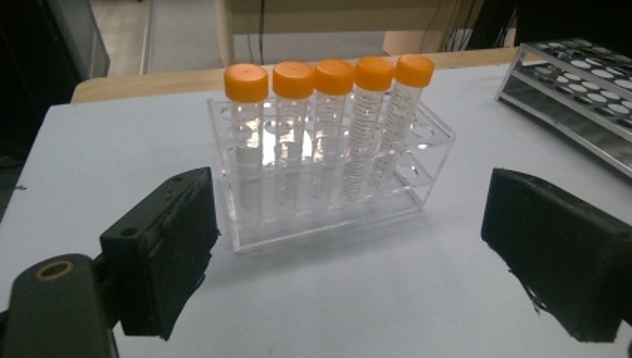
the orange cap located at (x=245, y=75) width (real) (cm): 2
